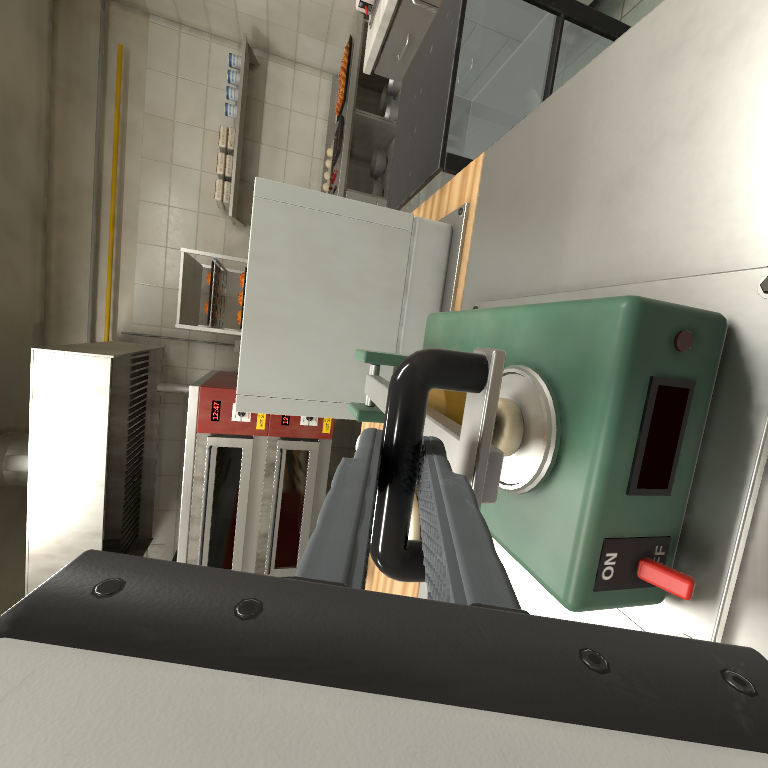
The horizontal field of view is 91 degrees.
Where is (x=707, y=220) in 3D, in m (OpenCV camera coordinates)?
(0.247, -0.125, 0.289)

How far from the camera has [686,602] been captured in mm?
271

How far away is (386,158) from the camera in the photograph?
2.812 meters

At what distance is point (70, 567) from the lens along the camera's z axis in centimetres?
6.7

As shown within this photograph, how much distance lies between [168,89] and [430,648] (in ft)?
12.352

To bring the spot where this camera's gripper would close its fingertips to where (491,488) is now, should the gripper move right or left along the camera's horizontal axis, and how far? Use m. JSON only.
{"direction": "right", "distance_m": 0.045}

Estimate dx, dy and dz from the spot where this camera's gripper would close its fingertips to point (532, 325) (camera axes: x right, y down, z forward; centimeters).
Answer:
(11.7, -8.7, 11.5)

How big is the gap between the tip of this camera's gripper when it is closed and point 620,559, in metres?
0.182

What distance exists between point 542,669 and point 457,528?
0.056 metres

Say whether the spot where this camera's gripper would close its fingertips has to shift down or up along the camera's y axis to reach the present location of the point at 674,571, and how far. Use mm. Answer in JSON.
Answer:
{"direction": "down", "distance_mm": 84}

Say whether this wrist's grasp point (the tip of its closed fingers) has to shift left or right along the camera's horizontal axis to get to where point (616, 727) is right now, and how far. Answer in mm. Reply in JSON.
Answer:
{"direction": "right", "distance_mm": 24}

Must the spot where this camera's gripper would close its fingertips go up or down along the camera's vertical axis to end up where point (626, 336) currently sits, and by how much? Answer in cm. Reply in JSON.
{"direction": "up", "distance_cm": 6.7}

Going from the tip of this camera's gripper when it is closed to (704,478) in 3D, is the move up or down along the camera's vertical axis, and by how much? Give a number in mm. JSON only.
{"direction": "down", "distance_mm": 29}

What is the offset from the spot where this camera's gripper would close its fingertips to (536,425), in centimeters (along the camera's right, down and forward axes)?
(10.9, -0.5, 8.7)

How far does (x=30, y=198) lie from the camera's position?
245.0 centimetres

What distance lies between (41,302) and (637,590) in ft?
11.847

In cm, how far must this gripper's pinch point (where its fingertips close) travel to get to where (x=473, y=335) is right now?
24.4

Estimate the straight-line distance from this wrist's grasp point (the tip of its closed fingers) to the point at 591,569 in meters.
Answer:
0.165

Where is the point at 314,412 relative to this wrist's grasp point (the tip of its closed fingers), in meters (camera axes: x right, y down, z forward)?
(-0.132, 0.013, 0.469)

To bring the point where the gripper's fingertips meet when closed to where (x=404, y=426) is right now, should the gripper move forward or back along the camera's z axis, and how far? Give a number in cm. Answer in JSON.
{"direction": "back", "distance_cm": 3.1}
